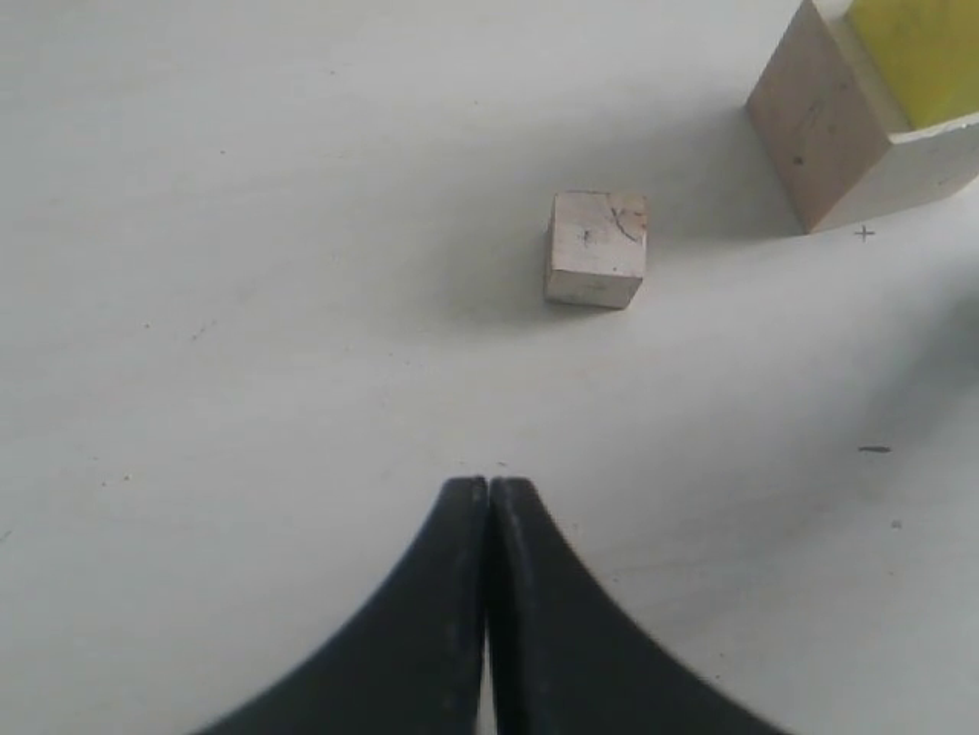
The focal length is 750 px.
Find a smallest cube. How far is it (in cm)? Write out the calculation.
Position in the image: (597, 248)
Edges: (592, 305), (601, 194)
Span in the image = sqrt((601 - 592)^2 + (305 - 194)^2) = 111 px
Real span: about 5.0 cm
Distance = focal length * real span / span in the image = 750 * 5.0 / 111 = 33.8 cm
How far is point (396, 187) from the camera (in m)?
0.374
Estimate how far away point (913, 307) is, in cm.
35.7
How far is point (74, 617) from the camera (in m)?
0.307
